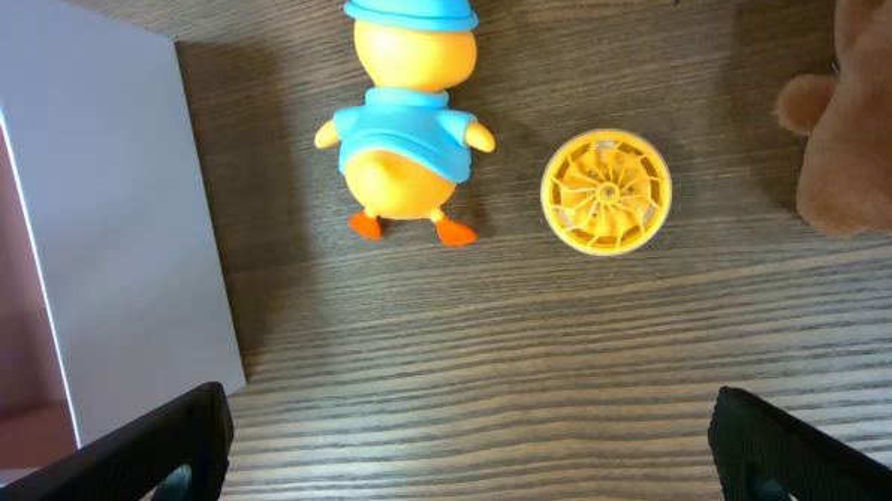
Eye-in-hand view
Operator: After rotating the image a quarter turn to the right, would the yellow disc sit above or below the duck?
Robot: below
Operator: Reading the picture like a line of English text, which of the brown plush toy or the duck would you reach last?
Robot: the brown plush toy
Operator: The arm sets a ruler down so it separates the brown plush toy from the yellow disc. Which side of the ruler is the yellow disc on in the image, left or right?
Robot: left
